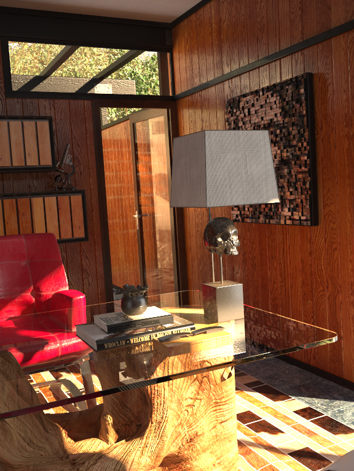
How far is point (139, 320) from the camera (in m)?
2.018
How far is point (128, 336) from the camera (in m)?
1.998
